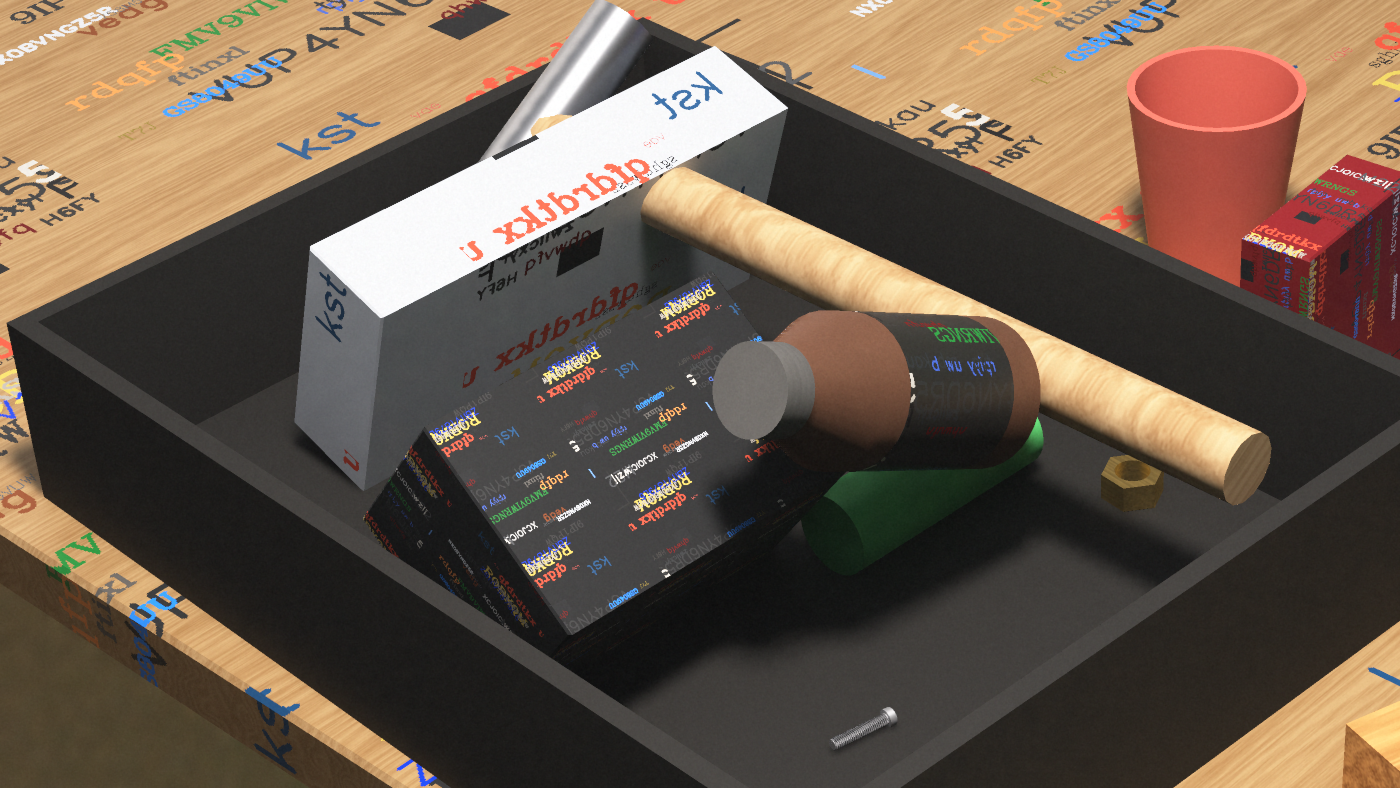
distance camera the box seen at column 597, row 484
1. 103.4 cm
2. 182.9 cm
1
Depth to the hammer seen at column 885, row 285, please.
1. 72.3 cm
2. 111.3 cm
2
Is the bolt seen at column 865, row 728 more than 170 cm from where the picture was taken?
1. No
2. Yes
1
